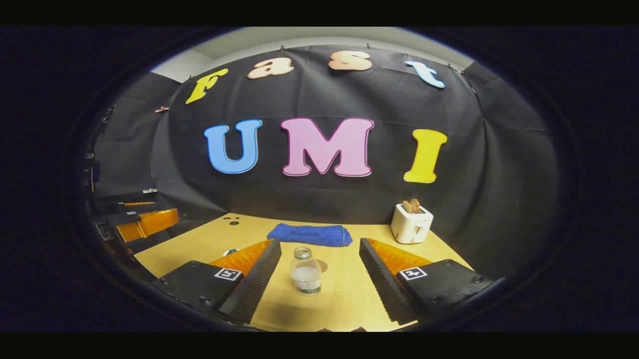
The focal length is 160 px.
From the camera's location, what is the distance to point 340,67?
50.1 cm

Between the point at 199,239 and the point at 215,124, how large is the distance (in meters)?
0.621

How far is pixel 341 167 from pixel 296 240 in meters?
0.388

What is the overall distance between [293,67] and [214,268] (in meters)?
0.785

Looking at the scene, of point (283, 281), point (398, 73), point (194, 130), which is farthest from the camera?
point (194, 130)

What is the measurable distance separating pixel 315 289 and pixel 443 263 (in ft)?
1.069

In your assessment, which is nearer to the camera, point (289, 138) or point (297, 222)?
point (289, 138)

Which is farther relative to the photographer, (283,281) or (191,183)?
(191,183)

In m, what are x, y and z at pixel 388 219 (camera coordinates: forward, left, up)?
(0.728, -0.339, -0.202)

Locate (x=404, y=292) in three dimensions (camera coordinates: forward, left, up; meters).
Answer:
(0.060, -0.048, -0.071)

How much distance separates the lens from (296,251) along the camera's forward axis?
277mm

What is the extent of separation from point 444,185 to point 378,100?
1.813 feet

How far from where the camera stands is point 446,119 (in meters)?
0.514

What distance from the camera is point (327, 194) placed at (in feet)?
2.301

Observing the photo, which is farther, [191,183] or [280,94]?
[191,183]

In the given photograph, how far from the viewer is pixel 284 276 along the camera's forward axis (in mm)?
389

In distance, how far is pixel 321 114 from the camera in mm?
588

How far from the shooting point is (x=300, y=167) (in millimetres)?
664

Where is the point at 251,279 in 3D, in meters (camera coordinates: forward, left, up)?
(0.075, 0.043, -0.068)

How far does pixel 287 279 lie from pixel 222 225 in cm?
50.8

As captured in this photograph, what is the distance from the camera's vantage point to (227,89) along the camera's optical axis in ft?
1.807

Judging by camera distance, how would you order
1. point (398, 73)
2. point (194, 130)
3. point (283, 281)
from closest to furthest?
point (283, 281) → point (398, 73) → point (194, 130)

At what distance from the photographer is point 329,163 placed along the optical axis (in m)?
0.653
